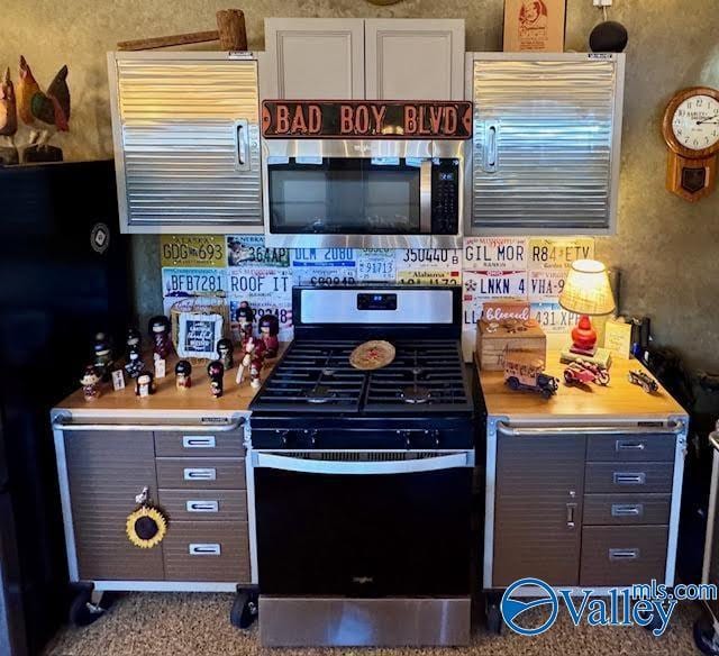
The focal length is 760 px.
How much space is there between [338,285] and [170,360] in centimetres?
73

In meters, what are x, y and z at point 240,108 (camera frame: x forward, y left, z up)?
(2.67, 0.42, 0.77)

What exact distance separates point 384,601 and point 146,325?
1.52 m

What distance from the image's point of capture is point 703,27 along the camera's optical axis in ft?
9.21

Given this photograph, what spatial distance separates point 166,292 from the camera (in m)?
3.14

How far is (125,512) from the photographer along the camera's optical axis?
258cm

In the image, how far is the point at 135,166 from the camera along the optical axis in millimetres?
2736

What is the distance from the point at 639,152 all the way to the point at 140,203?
1.90 m

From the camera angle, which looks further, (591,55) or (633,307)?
(633,307)

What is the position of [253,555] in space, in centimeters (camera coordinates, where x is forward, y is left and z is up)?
(261, 36, -78)

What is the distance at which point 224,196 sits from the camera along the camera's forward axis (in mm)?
2754

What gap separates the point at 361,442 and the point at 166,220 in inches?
43.8

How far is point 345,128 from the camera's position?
258 cm

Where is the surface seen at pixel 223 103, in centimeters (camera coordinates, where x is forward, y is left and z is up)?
(267, 48, 79)

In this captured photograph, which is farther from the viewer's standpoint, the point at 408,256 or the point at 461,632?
the point at 408,256

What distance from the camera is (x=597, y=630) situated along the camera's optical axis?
261 centimetres

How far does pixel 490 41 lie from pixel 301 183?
947 millimetres

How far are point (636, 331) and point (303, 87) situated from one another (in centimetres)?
158

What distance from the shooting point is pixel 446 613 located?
247 cm

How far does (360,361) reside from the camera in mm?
2785
